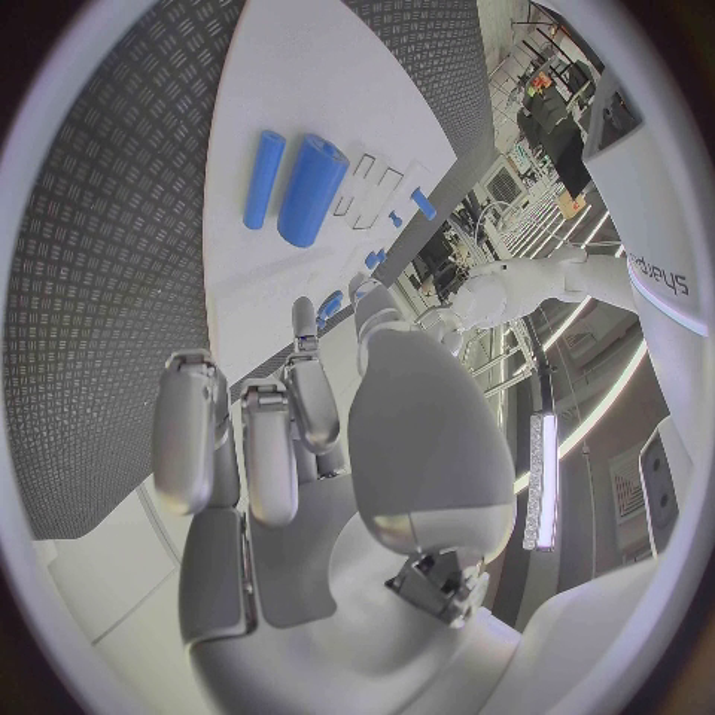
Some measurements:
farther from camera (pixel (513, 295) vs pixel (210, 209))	pixel (513, 295)
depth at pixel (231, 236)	120 mm
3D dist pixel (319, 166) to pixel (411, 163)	176 mm
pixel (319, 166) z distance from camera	97 mm
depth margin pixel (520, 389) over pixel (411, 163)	2282 mm
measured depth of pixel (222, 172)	80 mm
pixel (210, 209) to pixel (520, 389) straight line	3695 mm
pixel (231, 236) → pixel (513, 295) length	467 mm
